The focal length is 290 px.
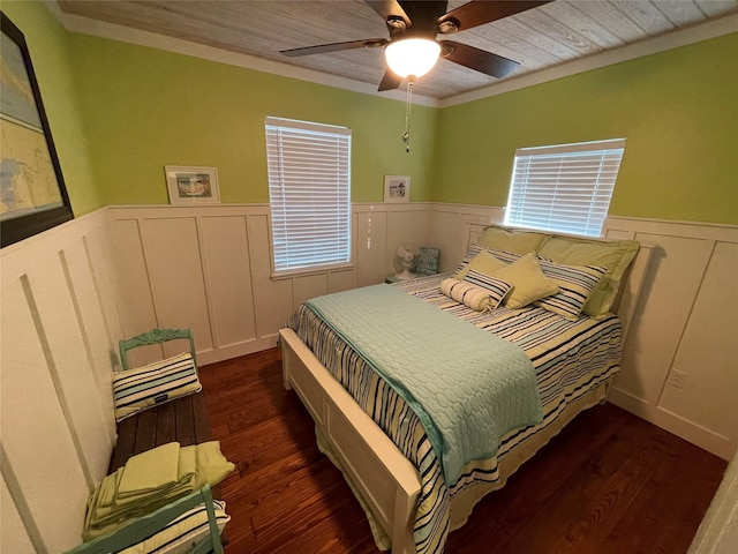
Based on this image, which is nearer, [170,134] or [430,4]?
[430,4]

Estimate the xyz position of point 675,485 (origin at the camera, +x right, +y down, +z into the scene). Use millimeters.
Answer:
(1692, 1150, 1607)

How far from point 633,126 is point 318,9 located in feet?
6.92

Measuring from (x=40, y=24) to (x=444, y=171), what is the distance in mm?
3052

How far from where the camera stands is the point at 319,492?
1.54 meters

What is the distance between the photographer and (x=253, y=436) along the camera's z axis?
1860 millimetres

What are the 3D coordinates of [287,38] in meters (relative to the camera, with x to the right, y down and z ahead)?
(-0.53, -1.54, 1.88)

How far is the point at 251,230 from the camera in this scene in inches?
98.4

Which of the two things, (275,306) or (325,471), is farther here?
(275,306)

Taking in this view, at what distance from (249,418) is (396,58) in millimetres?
2271

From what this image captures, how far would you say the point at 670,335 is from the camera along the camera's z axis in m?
1.91

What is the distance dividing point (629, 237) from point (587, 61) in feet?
4.20

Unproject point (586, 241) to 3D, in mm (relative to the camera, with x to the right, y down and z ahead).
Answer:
(1621, -262, 2170)

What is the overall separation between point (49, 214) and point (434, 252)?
301 centimetres

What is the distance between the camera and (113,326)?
175 cm

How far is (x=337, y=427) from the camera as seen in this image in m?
1.57

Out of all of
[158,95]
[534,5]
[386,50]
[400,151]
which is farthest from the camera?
[400,151]

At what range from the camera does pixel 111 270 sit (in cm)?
189

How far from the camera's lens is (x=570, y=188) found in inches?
92.0

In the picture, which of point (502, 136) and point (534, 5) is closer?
point (534, 5)

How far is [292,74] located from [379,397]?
2.49m

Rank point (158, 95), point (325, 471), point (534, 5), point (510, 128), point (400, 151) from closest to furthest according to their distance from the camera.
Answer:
1. point (534, 5)
2. point (325, 471)
3. point (158, 95)
4. point (510, 128)
5. point (400, 151)

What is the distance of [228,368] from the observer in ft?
8.25
